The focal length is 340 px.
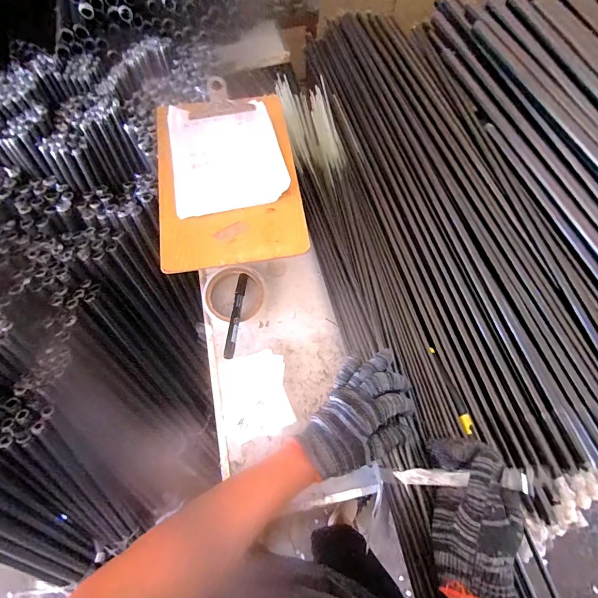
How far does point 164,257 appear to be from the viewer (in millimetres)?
432

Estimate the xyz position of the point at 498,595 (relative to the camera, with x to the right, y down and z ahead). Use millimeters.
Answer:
(166, 246, 282)

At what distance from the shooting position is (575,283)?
0.498 meters

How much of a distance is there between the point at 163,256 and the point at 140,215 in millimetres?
292

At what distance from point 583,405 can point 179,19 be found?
0.985 meters

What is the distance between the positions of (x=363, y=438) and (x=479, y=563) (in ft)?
0.452

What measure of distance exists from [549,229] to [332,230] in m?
0.348

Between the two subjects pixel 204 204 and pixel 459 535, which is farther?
pixel 204 204

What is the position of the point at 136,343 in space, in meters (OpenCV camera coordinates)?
(-0.353, 0.097, 0.734)

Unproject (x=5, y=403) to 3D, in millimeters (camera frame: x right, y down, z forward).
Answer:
(-457, 163, 529)

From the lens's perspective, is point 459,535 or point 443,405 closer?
point 459,535

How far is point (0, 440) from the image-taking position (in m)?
0.508

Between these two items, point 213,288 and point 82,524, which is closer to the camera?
point 213,288

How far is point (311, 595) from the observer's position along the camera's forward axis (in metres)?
0.318

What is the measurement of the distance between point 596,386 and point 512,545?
271 millimetres

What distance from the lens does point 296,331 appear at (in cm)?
51.7

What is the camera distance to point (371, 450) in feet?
1.231

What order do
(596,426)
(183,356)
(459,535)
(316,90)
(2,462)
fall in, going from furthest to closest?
(183,356), (316,90), (2,462), (596,426), (459,535)

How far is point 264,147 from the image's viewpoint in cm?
49.4

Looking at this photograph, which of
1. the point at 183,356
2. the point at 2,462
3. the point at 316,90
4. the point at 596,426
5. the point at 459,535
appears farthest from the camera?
the point at 183,356

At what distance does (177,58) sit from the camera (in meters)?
0.670

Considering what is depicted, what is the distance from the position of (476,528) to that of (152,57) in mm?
890

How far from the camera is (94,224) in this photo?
67.0cm
